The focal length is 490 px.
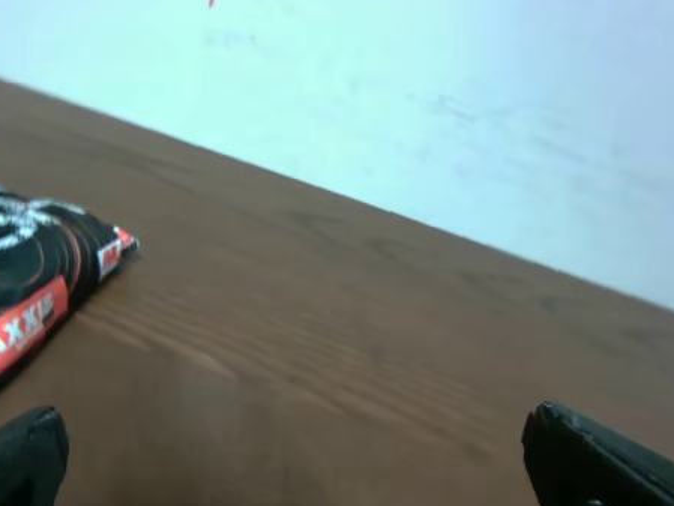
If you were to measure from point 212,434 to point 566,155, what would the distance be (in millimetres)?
492

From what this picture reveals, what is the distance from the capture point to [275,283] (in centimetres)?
41.6

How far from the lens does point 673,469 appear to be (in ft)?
0.228

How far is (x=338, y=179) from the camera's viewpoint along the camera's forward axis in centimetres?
60.0

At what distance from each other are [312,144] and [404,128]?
10.8 cm

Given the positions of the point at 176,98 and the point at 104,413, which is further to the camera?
the point at 176,98

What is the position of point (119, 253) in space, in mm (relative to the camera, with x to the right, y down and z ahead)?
(-155, 0, 336)

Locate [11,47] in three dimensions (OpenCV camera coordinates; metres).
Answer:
(-0.393, -0.249, 0.556)

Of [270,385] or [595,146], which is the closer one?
[270,385]

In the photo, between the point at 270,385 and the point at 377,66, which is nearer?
the point at 270,385

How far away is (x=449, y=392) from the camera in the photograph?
1.235 feet

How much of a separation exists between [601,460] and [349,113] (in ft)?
1.715

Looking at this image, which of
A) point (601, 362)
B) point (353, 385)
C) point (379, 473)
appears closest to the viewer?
point (379, 473)

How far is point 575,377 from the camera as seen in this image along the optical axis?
45.3 cm

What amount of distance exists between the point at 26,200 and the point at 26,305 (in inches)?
3.91

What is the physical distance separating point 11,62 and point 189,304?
44.7cm

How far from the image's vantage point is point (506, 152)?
574 mm

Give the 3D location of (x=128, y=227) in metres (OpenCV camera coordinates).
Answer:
(-0.181, -0.022, 0.409)

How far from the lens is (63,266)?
28.8 cm

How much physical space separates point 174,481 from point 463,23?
19.48 inches

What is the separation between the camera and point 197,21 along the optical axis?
52.8 cm

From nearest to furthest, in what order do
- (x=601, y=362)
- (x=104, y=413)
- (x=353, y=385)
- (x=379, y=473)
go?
(x=104, y=413)
(x=379, y=473)
(x=353, y=385)
(x=601, y=362)

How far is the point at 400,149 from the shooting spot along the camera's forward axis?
1.897 feet
